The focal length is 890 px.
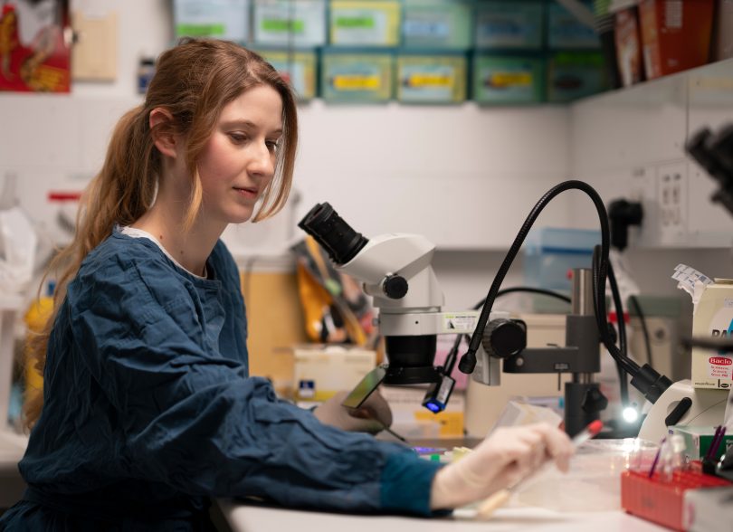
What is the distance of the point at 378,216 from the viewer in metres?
3.24

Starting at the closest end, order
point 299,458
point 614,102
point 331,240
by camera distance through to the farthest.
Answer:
point 299,458 < point 331,240 < point 614,102

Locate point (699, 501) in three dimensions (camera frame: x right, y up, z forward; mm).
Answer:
(397, -282, 1062)

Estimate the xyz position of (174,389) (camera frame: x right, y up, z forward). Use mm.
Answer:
(-267, -171, 1231)

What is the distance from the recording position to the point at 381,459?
119 cm

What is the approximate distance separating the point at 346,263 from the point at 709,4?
151cm

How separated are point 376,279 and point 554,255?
140 centimetres

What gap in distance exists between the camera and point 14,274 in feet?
8.27

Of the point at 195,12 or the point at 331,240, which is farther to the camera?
the point at 195,12

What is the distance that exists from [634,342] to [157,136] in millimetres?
1516

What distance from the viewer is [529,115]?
333cm

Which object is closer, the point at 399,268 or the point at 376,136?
the point at 399,268

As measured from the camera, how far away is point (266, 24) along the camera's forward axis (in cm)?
315

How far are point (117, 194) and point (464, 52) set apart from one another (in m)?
1.95

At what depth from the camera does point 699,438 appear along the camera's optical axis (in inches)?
54.4

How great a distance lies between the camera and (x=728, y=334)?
1474 mm

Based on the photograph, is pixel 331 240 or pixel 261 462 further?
pixel 331 240

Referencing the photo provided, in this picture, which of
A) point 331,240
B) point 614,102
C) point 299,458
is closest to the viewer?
point 299,458

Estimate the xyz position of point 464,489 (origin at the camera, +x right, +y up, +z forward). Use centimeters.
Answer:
(13, -29, 116)

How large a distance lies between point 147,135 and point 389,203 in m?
1.70

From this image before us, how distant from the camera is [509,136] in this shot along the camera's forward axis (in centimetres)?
332

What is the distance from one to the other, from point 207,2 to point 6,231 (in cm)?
109

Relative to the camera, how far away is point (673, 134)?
99.1 inches
